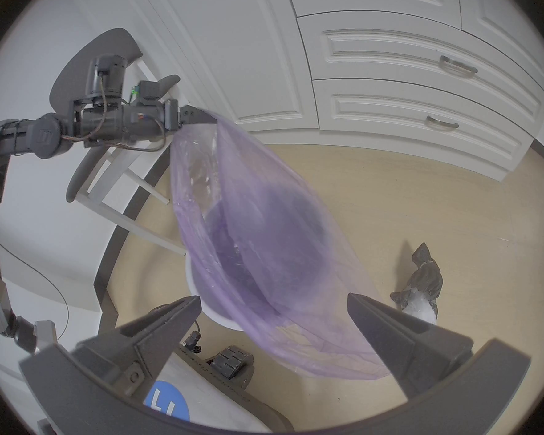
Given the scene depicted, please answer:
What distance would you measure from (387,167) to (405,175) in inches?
2.57

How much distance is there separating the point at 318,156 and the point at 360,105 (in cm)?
23.5

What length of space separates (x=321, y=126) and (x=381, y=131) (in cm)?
20.5

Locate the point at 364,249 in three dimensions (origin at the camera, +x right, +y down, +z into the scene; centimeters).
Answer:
(24.1, 8.4, 37.9)

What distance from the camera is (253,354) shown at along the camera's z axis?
0.338 m

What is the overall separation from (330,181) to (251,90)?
16.46 inches

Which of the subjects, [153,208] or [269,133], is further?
[153,208]

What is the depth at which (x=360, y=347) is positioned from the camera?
27.1 cm

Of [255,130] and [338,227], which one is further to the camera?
[255,130]

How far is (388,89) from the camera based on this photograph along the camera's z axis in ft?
0.977

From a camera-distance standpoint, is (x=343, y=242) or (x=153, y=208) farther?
(x=153, y=208)

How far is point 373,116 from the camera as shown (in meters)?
0.393

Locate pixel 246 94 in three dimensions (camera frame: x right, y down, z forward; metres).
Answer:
(-0.088, -0.440, 0.480)

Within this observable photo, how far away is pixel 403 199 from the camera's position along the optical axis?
0.396 m

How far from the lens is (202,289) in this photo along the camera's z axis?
0.708ft

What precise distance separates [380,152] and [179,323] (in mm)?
683

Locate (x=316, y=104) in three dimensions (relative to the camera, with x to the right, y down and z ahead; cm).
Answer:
(14.4, -36.6, 44.5)

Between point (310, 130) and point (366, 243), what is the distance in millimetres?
439

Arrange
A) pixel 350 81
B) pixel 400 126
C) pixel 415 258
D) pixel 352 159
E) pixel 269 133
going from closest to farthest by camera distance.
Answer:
pixel 415 258, pixel 350 81, pixel 400 126, pixel 352 159, pixel 269 133

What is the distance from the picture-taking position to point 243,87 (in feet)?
1.499

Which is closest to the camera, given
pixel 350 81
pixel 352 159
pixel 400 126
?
pixel 350 81

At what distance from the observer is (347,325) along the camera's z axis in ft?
0.993

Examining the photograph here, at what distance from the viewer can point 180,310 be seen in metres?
0.067
